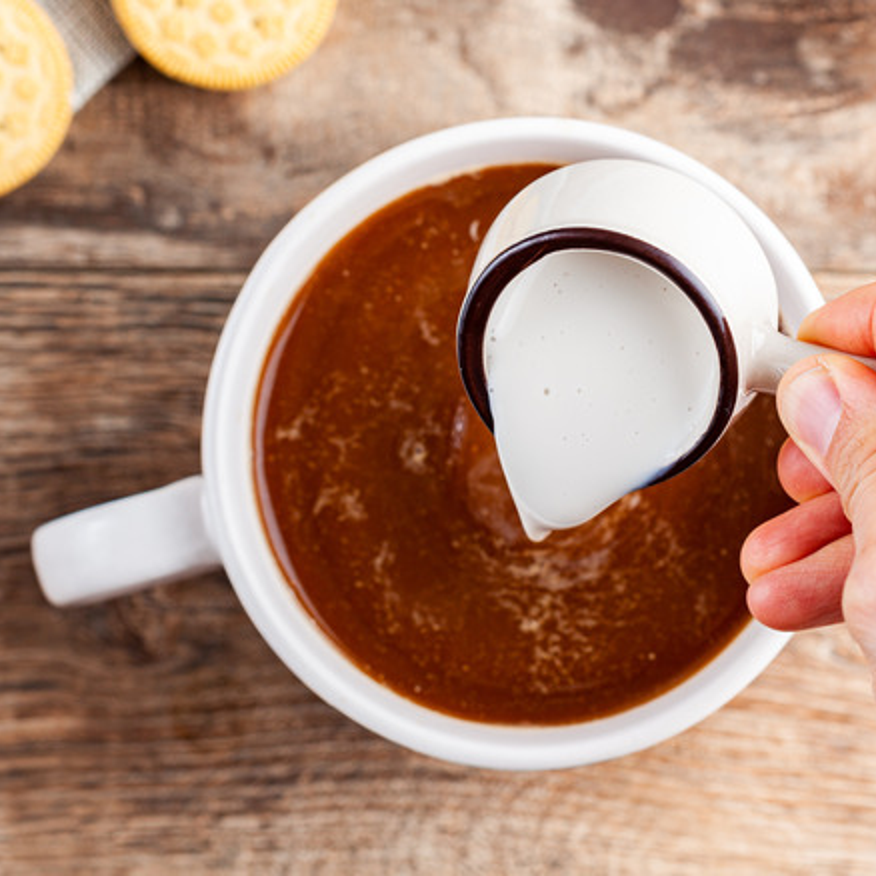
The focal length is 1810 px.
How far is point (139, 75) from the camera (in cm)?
38.8
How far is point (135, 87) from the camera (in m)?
0.387
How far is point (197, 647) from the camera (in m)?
0.387
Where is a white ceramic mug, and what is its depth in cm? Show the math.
Pixel: (231, 461)
Endpoints: (255, 623), (645, 137)
Size in pixels = √((645 − 255)² + (623 − 137)²) = 623 px
Physical size ≈ 11.3 cm
Depth = focal length × physical size ÷ size in pixels = 1810 × 11.3 ÷ 623 = 32.8 cm
